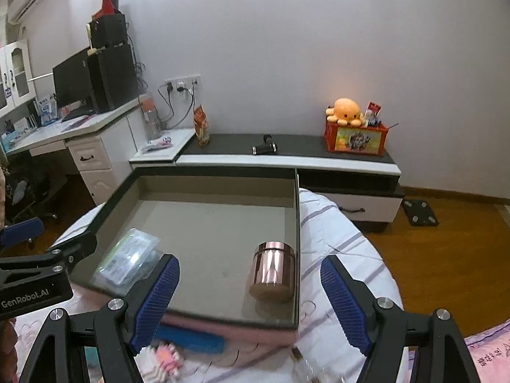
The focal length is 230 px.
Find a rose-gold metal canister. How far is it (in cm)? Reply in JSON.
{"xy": [272, 282], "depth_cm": 20.0}
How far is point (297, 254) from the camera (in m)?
0.220
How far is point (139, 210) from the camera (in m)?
0.356
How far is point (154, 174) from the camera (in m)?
0.372
